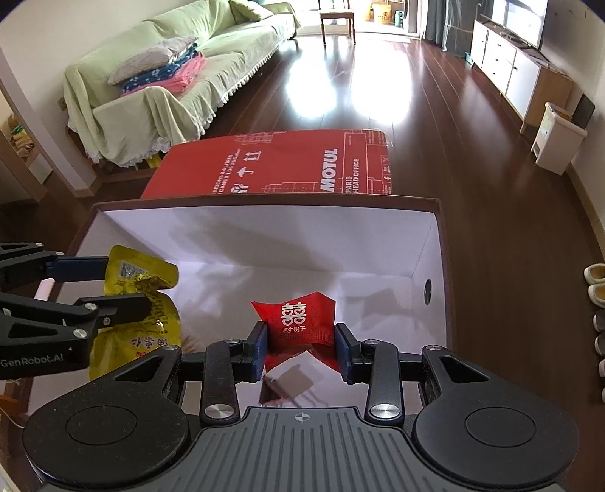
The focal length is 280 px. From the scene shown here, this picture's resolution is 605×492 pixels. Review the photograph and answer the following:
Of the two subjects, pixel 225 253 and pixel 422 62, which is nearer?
pixel 225 253

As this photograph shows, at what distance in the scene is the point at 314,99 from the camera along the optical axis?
1.769 m

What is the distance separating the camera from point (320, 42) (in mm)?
2595

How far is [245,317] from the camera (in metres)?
0.284

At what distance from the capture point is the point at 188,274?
1.058ft

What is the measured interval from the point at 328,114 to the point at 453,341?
1.789 m

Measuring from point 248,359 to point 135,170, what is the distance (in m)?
1.890

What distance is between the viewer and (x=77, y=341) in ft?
0.315

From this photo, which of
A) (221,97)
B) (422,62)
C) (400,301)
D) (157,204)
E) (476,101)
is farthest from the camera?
(422,62)

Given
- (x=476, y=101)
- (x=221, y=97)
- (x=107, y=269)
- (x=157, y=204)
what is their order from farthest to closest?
(x=476, y=101)
(x=221, y=97)
(x=157, y=204)
(x=107, y=269)

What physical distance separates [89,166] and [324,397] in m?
2.058

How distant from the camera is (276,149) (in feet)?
1.380

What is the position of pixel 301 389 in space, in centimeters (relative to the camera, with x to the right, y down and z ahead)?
(0.0, 11.4, 23.7)

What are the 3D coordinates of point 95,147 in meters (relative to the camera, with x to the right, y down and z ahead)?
(-1.189, -0.660, 1.205)

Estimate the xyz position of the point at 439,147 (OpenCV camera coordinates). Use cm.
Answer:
(78.0, -64.6, 137.6)

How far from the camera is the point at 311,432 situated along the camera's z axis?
0.171 feet

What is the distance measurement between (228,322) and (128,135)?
4.715ft

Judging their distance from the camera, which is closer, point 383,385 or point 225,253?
point 383,385

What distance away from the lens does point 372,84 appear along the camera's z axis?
6.031ft

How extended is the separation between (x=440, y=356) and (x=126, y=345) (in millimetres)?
188

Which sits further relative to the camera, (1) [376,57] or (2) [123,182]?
(1) [376,57]

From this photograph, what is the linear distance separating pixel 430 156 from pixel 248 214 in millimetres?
1438

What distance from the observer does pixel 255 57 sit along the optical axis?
1779mm
